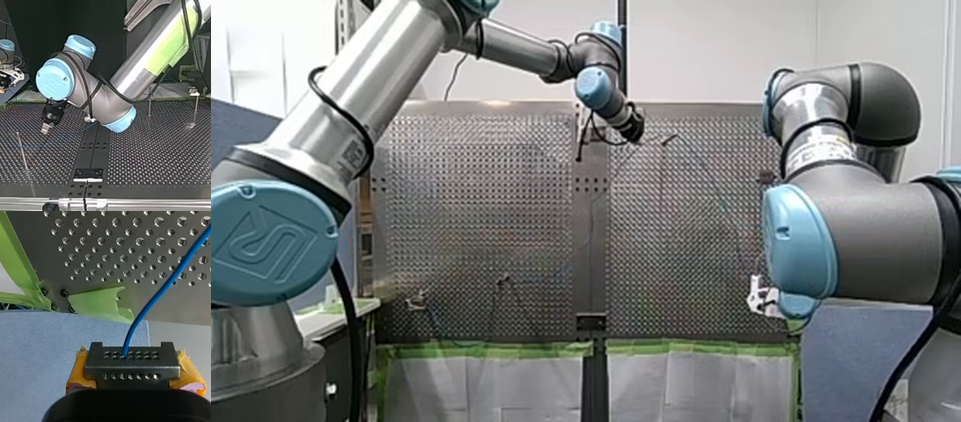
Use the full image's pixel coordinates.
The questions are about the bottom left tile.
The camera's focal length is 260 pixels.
Looking at the blue mat near column 5, row 356 and the spot at column 4, row 410, the one further back is the spot at column 4, row 410.
The camera sees the spot at column 164, row 259 at a depth of 26.9 centimeters.
A string stretched from the spot at column 173, row 240 to the blue mat near column 5, row 356 would measure 36.0 centimeters.
Seen from the camera, the spot at column 4, row 368 lies at a depth of 49.9 centimeters.
The depth of the spot at column 89, row 255 is 29.7 centimeters.
The spot at column 140, row 326 has a depth from the camera of 38.2 centimeters.
From where the picture was taken, the spot at column 173, row 240 is about 24.6 centimeters away.
The vector from the spot at column 140, row 326 to the spot at column 89, row 255 has a length of 13.6 centimeters.
